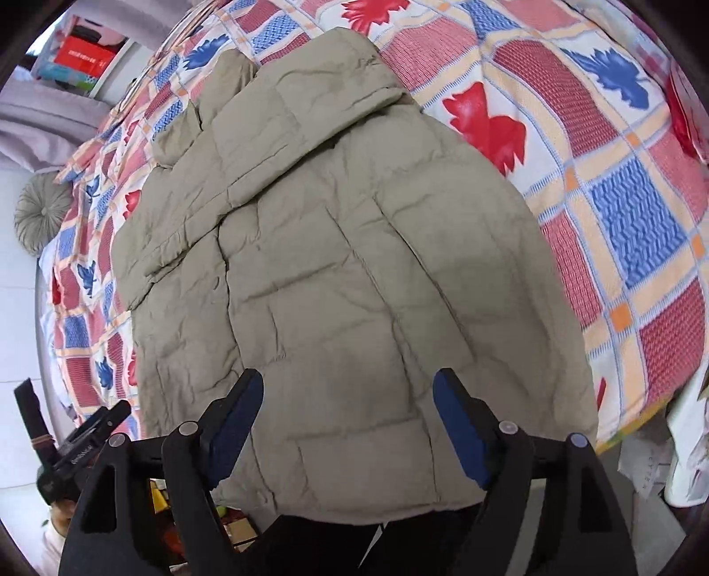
- more distant of the point at 160,278 / the point at 516,316: The point at 160,278
- lens-to-jacket at 346,288 distance: 20.6 cm
- the point at 159,209 observed depth: 32.5 cm
- closest between the point at 434,281 and the point at 181,410: The point at 434,281
- the point at 411,392 distance from lens: 17.7 cm
- range to the point at 414,104: 18.0 cm
